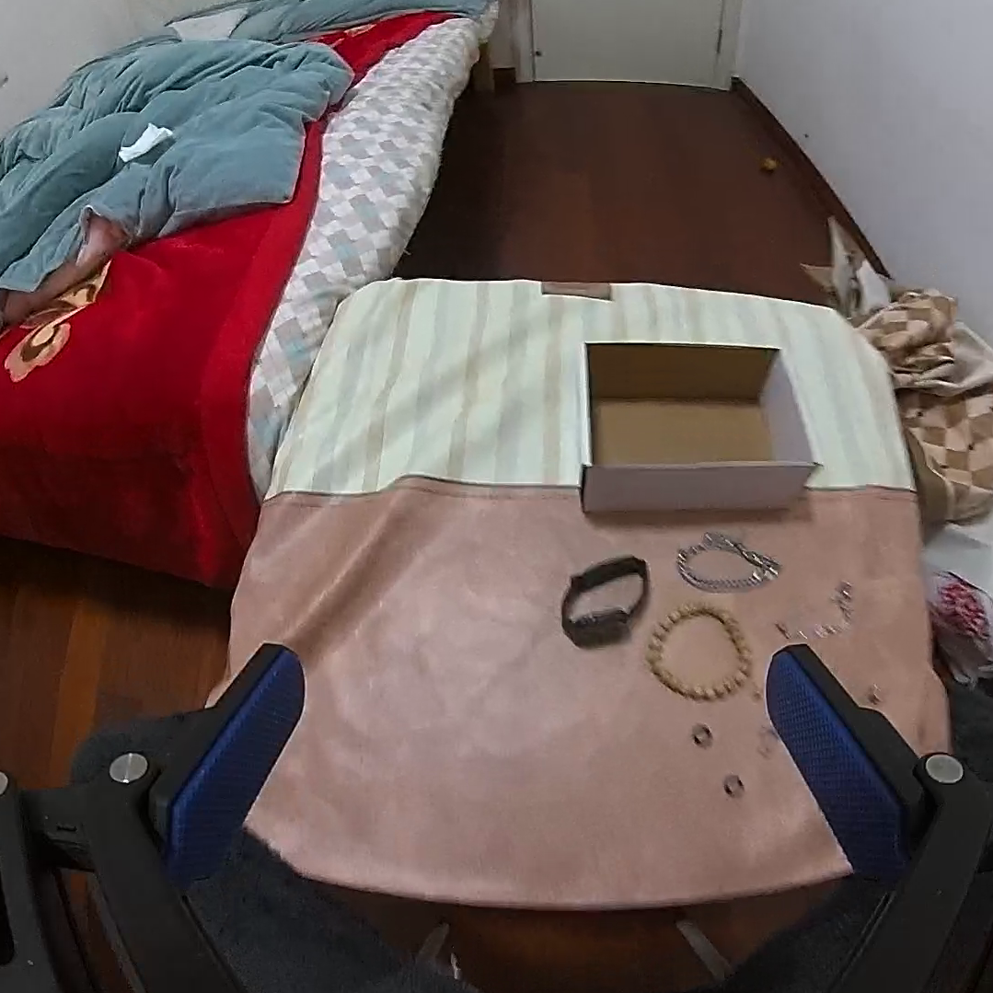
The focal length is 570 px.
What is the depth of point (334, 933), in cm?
26.1
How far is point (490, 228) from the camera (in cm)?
136.5
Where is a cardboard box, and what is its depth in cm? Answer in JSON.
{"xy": [683, 425], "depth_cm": 48.5}
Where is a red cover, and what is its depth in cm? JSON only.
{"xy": [95, 429], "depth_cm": 47.8}
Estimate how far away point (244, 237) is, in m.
0.589
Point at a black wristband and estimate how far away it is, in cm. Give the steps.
Position in the image: (596, 629)
Edge pixels: (562, 601), (645, 601)
Size in pixels = 645 − 562 = 83 px
Real size ≈ 6.2 cm
Distance from the camera = focal length × real size ÷ size in pixels = 570 × 6.2 ÷ 83 = 42.6 cm
